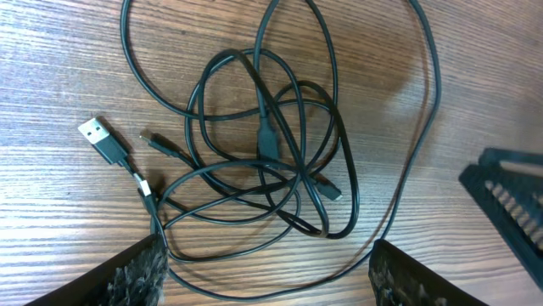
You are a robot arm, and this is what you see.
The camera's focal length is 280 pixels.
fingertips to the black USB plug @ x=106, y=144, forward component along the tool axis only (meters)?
0.085 m
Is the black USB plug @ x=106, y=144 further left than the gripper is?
Yes
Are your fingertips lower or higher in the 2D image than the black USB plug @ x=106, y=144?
Lower
